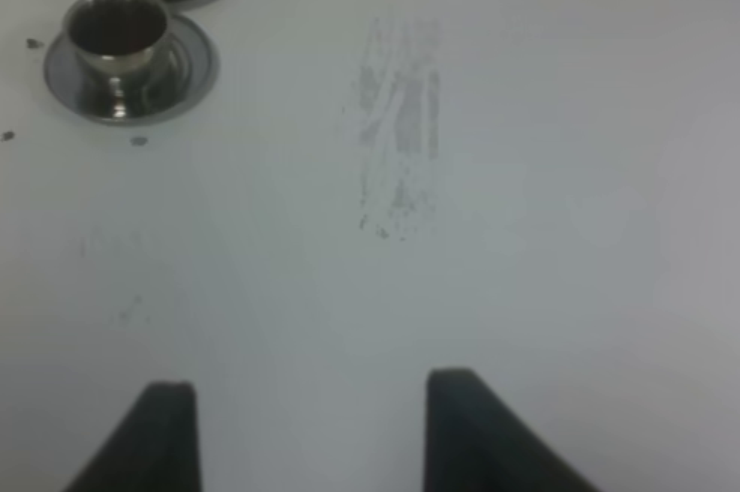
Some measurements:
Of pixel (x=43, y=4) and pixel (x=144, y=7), pixel (x=144, y=7) is higher.
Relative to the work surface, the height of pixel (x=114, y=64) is 3.6 cm.
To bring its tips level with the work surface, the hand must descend 25.4 cm.
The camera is 36.6 cm above the work surface.
